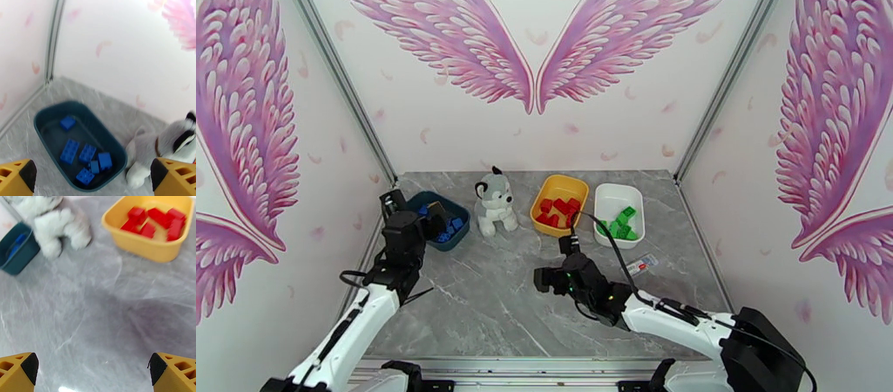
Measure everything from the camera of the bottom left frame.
<question>right of the claw: the yellow tray seen at x=140, y=244?</question>
<answer>Yes</answer>
<question>In the wrist cam, what up/down offset separates the end effector's pointing axis from the yellow tray seen at x=140, y=244? Give it in cm. A rough figure will do.</question>
<answer>up by 7</answer>
<question>how much further forward from the fingertips to the yellow tray seen at x=140, y=244
Give it in cm. A rough figure will do. Just the number.</question>
<answer>15</answer>
